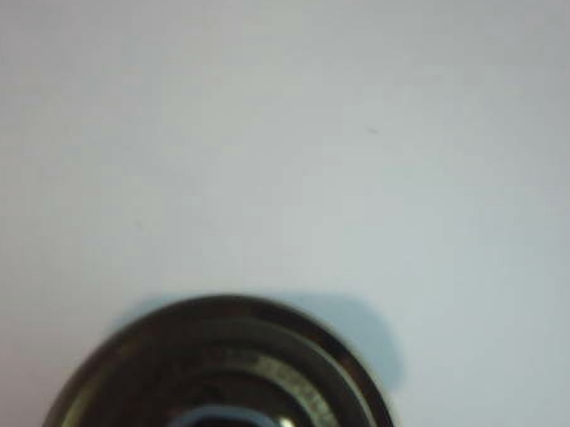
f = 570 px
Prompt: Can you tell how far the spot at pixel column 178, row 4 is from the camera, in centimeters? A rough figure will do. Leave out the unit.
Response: 23

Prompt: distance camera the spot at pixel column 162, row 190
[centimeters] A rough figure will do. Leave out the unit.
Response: 19

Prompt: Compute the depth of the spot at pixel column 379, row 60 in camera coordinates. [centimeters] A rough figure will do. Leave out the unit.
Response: 21

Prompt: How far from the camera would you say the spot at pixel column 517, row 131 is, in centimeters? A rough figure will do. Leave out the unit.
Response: 20

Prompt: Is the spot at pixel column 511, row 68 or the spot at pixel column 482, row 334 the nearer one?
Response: spot at pixel column 482, row 334

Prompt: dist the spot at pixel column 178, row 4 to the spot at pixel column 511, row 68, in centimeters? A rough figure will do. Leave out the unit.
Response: 13

